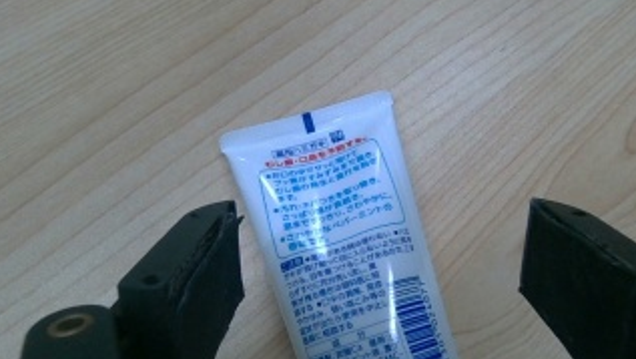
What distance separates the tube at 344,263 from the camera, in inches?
5.2 inches
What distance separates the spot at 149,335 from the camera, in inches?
2.7 inches
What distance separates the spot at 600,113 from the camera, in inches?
6.3 inches
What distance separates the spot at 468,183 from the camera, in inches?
6.1 inches
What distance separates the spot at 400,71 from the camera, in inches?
6.5 inches
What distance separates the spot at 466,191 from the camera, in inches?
6.1 inches
